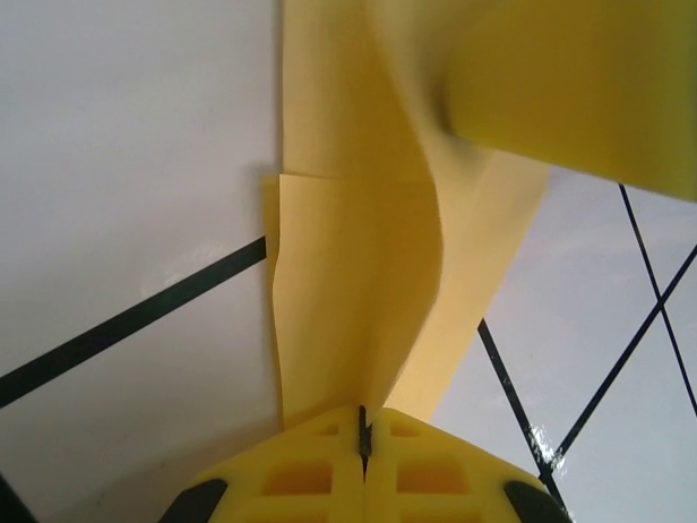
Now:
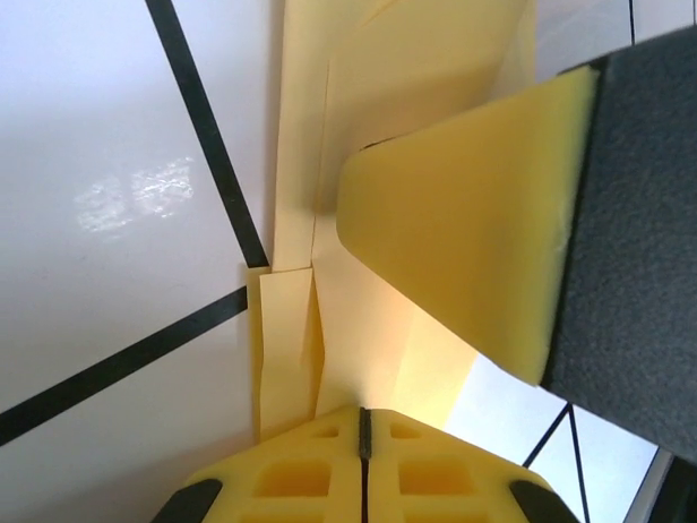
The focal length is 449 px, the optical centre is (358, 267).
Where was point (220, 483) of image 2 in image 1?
on the gripper
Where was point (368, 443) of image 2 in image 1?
on the gripper
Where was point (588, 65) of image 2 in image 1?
moved
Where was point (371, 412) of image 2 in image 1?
on the gripper
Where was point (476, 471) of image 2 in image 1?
on the gripper
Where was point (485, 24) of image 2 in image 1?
out of view
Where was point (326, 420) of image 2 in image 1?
on the gripper
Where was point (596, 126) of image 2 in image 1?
out of view
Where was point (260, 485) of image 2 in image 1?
on the gripper
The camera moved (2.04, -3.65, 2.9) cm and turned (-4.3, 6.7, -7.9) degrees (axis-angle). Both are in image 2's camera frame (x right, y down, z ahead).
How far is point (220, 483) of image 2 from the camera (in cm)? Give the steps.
Same point in image 1: it moves with the camera, so can't triangulate
Depth ≈ 6.4 cm
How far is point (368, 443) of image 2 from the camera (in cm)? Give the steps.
Same point in image 1: it moves with the camera, so can't triangulate
Depth ≈ 7.5 cm
